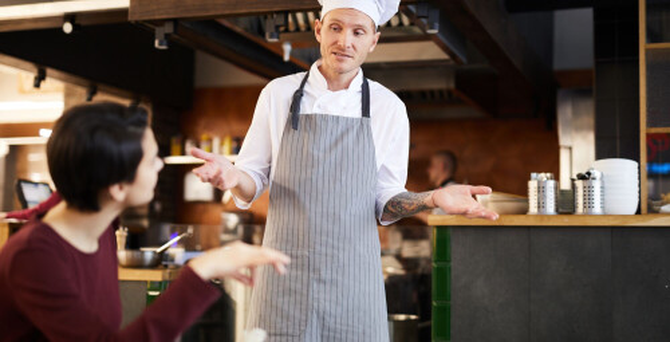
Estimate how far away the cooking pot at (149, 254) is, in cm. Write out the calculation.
Endpoints: (117, 258), (189, 236)
Physical size ≈ 38.6 cm
Size in the image = √((189 - 117)² + (258 - 236)²) = 75 px
Focal length ≈ 850 px
Distance = focal length × physical size / size in the image = 850 × 38.6 / 75 = 437.5 cm
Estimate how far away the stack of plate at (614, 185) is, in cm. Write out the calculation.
Endpoints: (615, 158), (615, 214)
Physical size ≈ 24.3 cm
Size in the image = 214 - 158 = 56 px
Distance = focal length × physical size / size in the image = 850 × 24.3 / 56 = 368.8 cm
